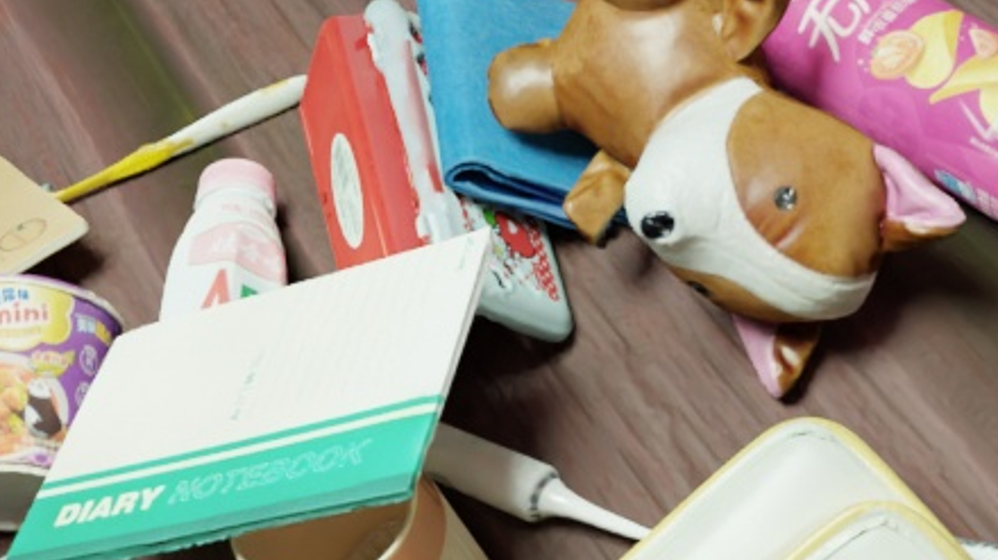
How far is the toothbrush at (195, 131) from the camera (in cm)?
113.6
